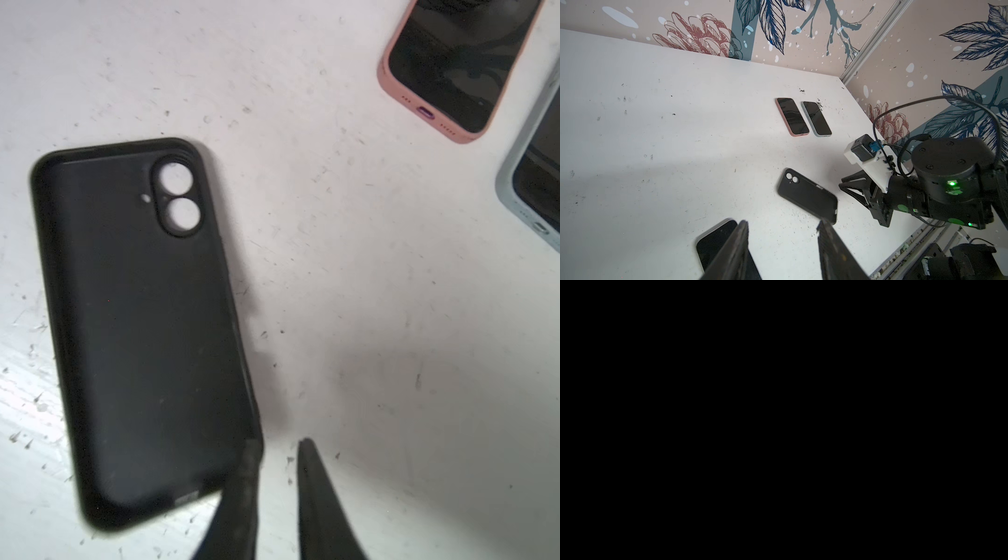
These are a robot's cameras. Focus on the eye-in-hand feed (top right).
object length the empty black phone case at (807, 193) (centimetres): 16.7
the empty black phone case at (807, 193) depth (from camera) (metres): 0.392
